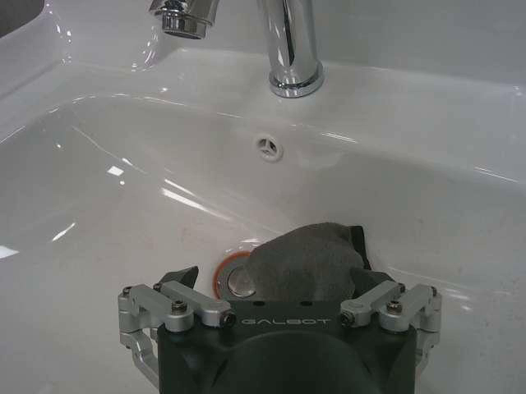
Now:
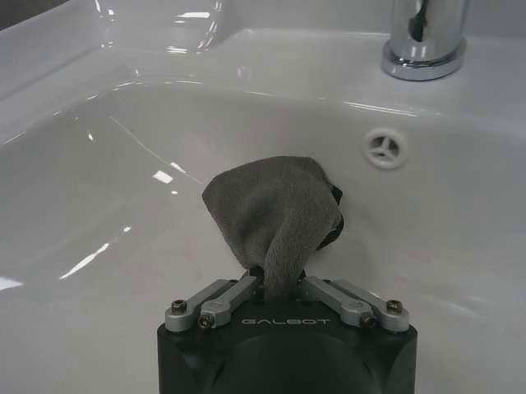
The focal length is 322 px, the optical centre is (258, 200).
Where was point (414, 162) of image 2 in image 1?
[287, 156]
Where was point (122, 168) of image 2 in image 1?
[84, 166]
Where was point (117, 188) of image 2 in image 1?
[81, 183]
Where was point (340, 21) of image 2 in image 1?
[247, 46]
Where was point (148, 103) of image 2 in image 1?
[101, 113]
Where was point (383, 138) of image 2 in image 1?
[265, 140]
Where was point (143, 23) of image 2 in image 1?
[96, 43]
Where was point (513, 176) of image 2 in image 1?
[343, 165]
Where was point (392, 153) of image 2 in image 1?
[273, 150]
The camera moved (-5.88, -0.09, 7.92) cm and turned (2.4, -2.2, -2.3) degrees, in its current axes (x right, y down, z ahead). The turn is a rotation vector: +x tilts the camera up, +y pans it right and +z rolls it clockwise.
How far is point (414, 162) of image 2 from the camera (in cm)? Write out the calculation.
Same point in image 1: (287, 156)
Lens distortion: small
Without the rotation = (287, 156) rotated by (-2.4, 2.2, 2.3) degrees = (301, 171)
Disparity in x = 301 - 414 = -113 px
Pixels from centre = 301 - 258 = 43 px
Depth = (focal length · move right - pixels from centre · move ahead) / disparity = (322 · (-5.88) - 43 · 7.92) / (-113) = (-1893.36 - 340.56) / (-113) = -2233.92 / (-113) = 19.8 cm
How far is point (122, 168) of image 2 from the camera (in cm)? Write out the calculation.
Same point in image 1: (84, 166)
Lens distortion: small
Without the rotation = (84, 166) rotated by (-2.4, 2.2, 2.3) degrees = (101, 174)
Disparity in x = 101 - 122 = -21 px
Pixels from centre = 101 - 258 = -157 px
Depth = (focal length · move right - pixels from centre · move ahead) / disparity = (322 · (-5.88) - (-157) · 7.92) / (-21) = (-1893.36 - (-1243.44)) / (-21) = -649.92 / (-21) = 30.9 cm
